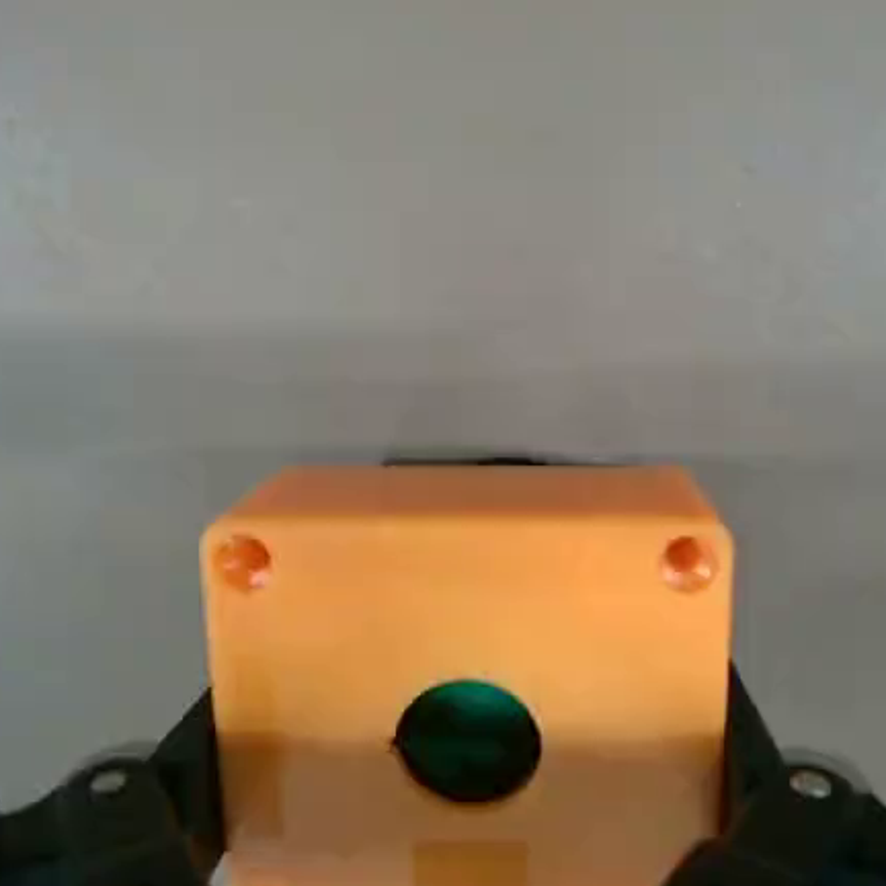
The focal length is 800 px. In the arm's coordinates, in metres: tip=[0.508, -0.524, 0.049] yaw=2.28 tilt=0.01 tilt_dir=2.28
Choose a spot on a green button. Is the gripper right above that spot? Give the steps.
Green button: at (466, 741)
Going straight down, the gripper lands at: (488, 677)
Gap right in the image ≈ 0.000 m
Gap up in the image ≈ 0.006 m (as if seen from straight overhead; perspective puts the point's pixel below the landing spot)
Image right, in the arm's axes = (cos(yaw), sin(yaw)) = (cos(2.28), sin(2.28)) = (-0.651, 0.759)
Image up, in the arm's axes = (-sin(yaw), cos(yaw)) = (-0.759, -0.651)
Move = gap right · image right + gap up · image up = 0.000 · (-0.651, 0.759) + 0.006 · (-0.759, -0.651) = (-0.005, -0.004) m
New position = tip + move = (0.508, -0.524) + (-0.005, -0.004) = (0.503, -0.528) m
Length of the move = √((-0.005)² + (-0.004)²) = 0.006 m
Lined up (within 0.02 m)? 0.006 < 0.02, so yes
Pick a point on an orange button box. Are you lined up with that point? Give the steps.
Orange button box: at (333, 636)
Going straight down, the gripper lands at: (488, 677)
Gap right in the image ≈ -0.021 m
Gap up in the image ≈ 0.023 m
Image right, in the arm's axes = (cos(yaw), sin(yaw)) = (cos(2.28), sin(2.28)) = (-0.651, 0.759)
Image up, in the arm's axes = (-sin(yaw), cos(yaw)) = (-0.759, -0.651)
Move = gap right · image right + gap up · image up = -0.021 · (-0.651, 0.759) + 0.023 · (-0.759, -0.651) = (-0.004, -0.031) m
New position = tip + move = (0.508, -0.524) + (-0.004, -0.031) = (0.504, -0.555) m
Length of the move = √((-0.004)² + (-0.031)²) = 0.031 m
Lined up (within 0.02 m)? 0.031 ≥ 0.02, so no
